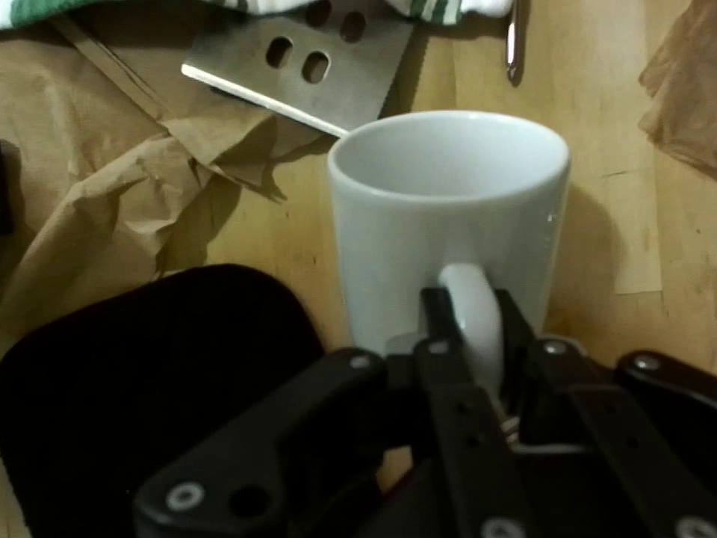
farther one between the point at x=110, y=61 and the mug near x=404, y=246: the point at x=110, y=61
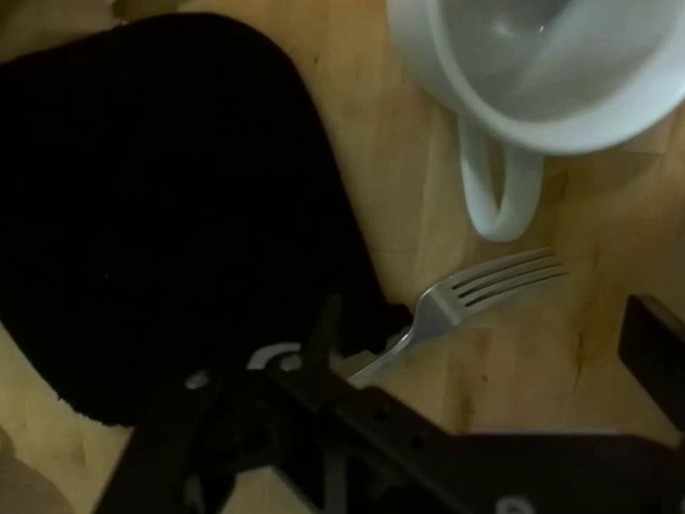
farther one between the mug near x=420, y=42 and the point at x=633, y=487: the mug near x=420, y=42
